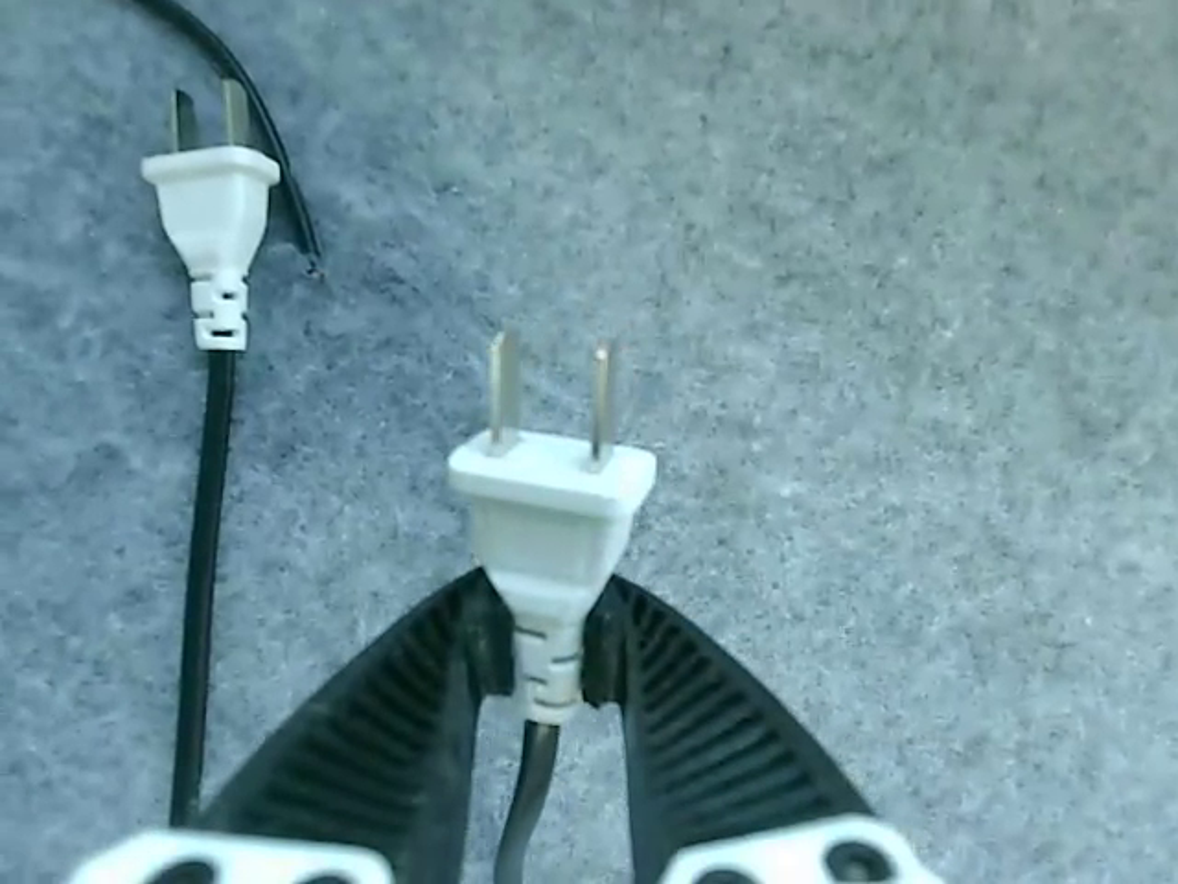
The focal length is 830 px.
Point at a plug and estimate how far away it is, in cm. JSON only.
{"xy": [210, 188], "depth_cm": 16.6}
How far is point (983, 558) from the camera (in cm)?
19.7
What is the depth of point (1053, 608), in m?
0.20
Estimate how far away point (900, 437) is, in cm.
19.6
